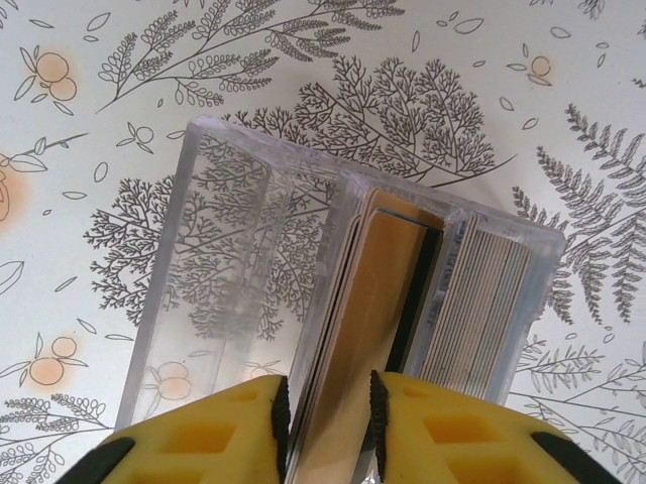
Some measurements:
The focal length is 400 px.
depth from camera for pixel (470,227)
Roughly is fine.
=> Pixel (470,227) sits about 10 centimetres away.
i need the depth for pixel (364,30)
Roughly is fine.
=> About 14 centimetres from the camera.
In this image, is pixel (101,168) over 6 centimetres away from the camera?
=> Yep.
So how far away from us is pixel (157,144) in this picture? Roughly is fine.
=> Maybe 14 centimetres.
